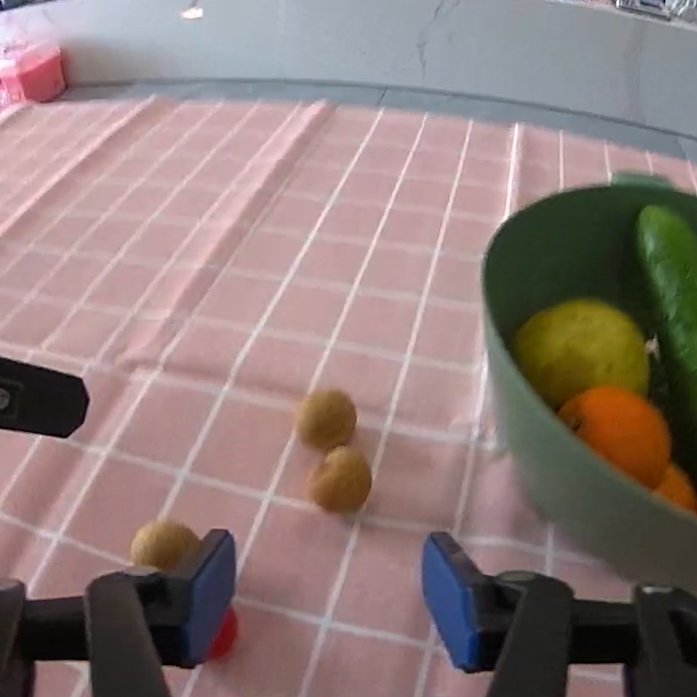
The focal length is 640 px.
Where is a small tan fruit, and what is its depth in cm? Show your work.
Location: (342, 482)
Edge pixels: (320, 507), (365, 459)
Size in the image = sqrt((365 - 320)^2 + (507 - 459)^2) = 66 px
Real size ≈ 2.5 cm
Distance from the camera = focal length * real size / size in the image = 640 * 2.5 / 66 = 24.2 cm
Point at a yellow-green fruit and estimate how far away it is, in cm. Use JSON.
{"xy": [575, 347], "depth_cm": 22.4}
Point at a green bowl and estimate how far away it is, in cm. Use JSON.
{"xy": [570, 243], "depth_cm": 27.2}
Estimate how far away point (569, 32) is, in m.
1.333
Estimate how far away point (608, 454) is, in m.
0.186
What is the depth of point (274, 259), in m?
0.370
